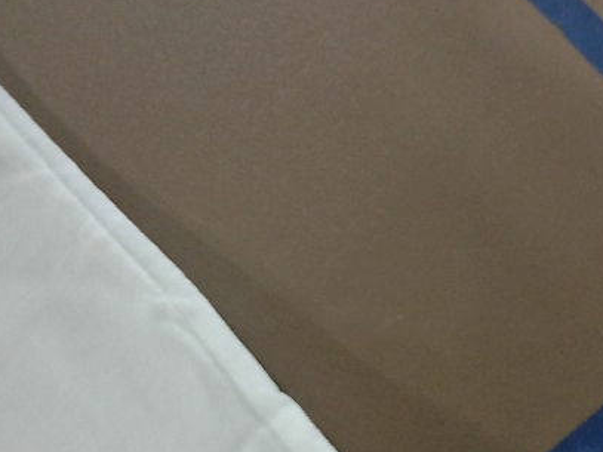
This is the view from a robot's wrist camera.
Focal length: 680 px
At what distance from the camera does the spot at 212,406 appear? Give it in inches.
7.5

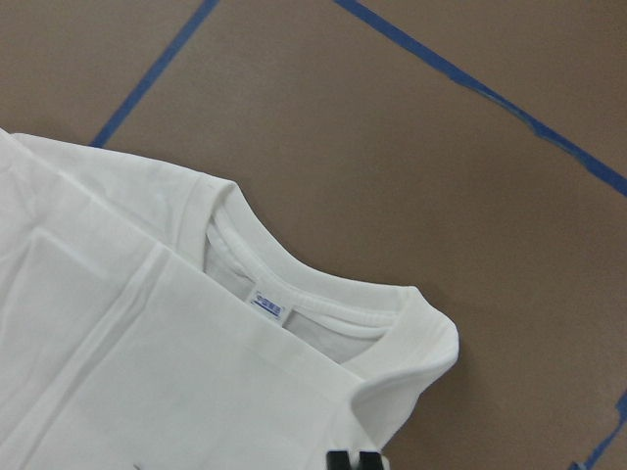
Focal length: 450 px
At what distance from the camera does the spot at 71,262 appear? Give it in inches.
12.8

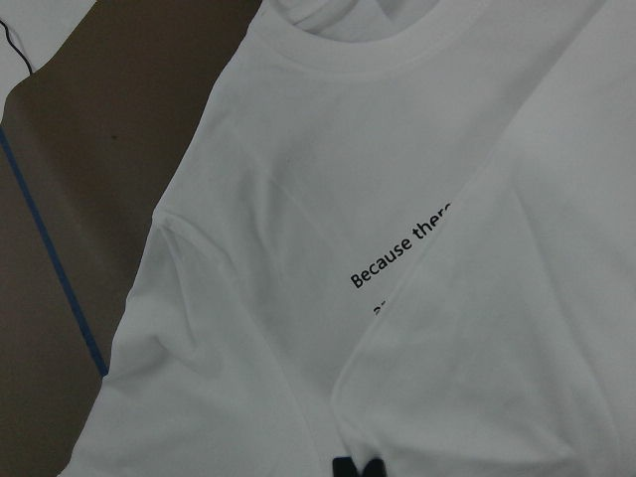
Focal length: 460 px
At what distance from the camera does the spot at 1,85 appear? Give it in inches.
24.9

